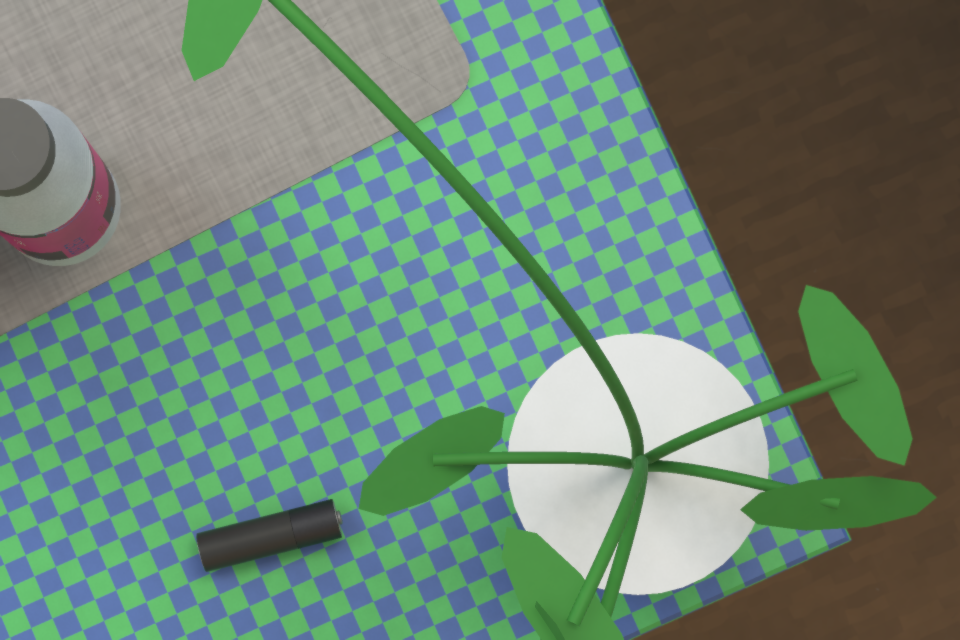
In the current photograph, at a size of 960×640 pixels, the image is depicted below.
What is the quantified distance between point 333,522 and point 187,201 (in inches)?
5.09

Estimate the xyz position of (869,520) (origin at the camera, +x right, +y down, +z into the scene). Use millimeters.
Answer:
(122, 63, 889)

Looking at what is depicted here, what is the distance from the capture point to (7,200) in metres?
0.921

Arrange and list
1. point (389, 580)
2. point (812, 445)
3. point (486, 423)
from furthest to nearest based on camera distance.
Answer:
point (812, 445) > point (389, 580) > point (486, 423)

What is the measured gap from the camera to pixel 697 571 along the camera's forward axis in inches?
36.65

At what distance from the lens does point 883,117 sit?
178.0 centimetres

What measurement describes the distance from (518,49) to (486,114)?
0.088 ft

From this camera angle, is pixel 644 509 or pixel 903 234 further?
pixel 903 234

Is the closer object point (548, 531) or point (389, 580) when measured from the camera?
point (548, 531)

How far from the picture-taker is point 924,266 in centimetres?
176.8

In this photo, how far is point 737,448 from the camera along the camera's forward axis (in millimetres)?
936

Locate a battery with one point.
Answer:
[269,535]

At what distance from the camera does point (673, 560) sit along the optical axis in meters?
0.931

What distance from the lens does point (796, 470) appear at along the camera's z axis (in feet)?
3.323

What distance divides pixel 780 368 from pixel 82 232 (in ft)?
2.782

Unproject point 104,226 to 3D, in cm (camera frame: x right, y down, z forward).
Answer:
(-13.3, -3.3, 100.2)

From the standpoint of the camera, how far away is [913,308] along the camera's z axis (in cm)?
176.5

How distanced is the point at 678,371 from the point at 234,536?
173 mm
